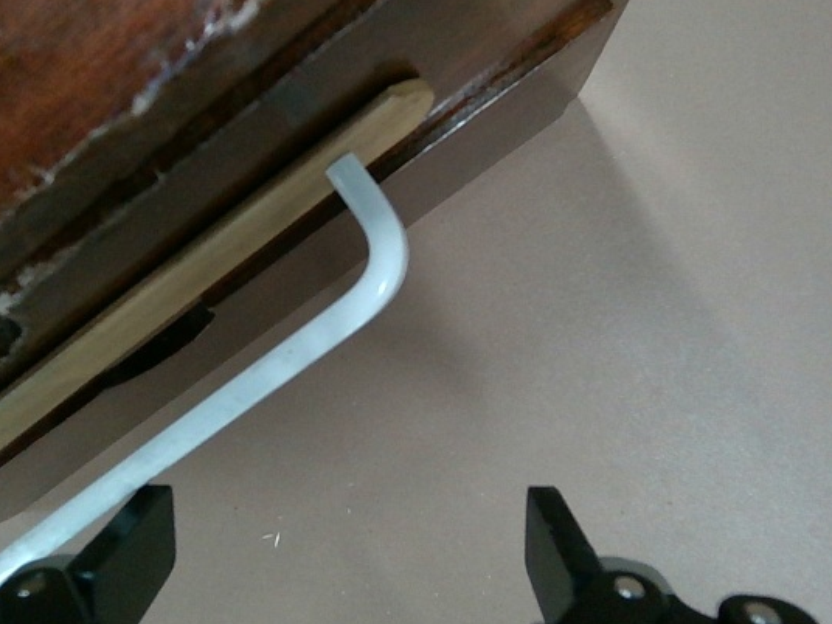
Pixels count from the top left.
- How far is the white handle laterally from where the fingertips are?
- Right by 0.008 metres.
- The white handle — depth?
A. 0.045 metres B. 0.027 metres C. 0.124 metres D. 0.075 metres
- C
- To aim the TCP right at the white handle, is that up or down in the image?
A. up B. down
- A
